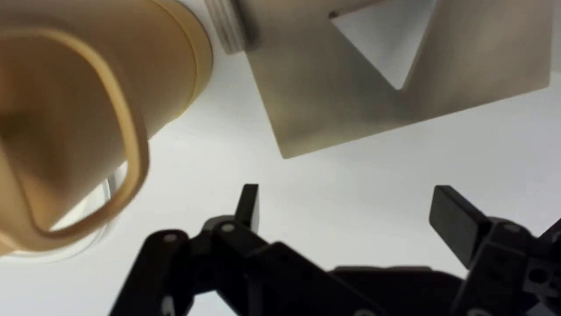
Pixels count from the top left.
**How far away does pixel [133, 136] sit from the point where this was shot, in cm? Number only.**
11.4

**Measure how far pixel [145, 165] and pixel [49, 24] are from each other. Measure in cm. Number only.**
5.2

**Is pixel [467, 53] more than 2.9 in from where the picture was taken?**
yes

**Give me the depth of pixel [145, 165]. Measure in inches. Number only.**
4.7

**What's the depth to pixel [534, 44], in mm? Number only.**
137

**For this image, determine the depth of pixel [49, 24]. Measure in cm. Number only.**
9.3

